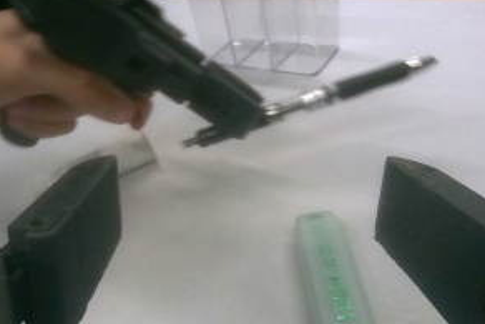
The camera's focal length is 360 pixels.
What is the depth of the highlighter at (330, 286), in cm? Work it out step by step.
True size ≈ 2.5 cm
Endpoints: (305, 295), (360, 276)
Size in pixels = sqrt((360 - 305)^2 + (295 - 276)^2) = 58 px
Distance from the camera = focal length * true size / size in pixels = 360 * 2.5 / 58 = 15.5 cm
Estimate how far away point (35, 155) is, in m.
0.32
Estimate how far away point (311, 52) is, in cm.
30.7
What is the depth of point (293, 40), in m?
0.31
